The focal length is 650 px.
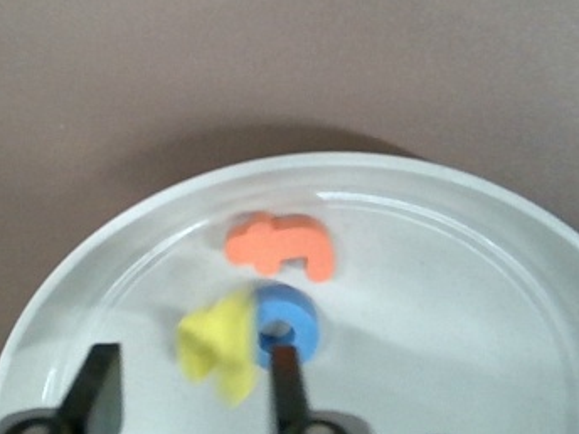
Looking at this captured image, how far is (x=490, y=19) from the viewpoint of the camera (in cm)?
17.9

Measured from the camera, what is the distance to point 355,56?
0.182 meters

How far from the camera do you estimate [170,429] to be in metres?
0.213

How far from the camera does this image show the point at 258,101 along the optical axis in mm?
185

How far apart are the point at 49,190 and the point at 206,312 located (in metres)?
0.060

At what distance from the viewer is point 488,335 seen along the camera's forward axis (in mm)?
204

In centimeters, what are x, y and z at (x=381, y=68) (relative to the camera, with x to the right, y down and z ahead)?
(2.6, -4.2, 18.3)

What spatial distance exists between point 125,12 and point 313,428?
12.0cm

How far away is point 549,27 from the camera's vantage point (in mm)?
181

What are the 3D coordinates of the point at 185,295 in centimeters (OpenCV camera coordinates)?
(-3.1, 2.3, 19.6)

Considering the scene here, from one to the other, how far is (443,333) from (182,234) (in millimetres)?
84

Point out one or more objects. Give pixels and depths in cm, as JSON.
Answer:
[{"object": "plate", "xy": [539, 416], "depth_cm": 21.3}]

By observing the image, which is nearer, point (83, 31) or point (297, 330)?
point (83, 31)

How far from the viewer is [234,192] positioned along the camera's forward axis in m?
0.175

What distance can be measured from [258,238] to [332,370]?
52mm

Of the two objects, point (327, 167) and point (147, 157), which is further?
point (147, 157)

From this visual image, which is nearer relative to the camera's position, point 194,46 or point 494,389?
point 194,46

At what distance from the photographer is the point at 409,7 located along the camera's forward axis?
0.178 meters
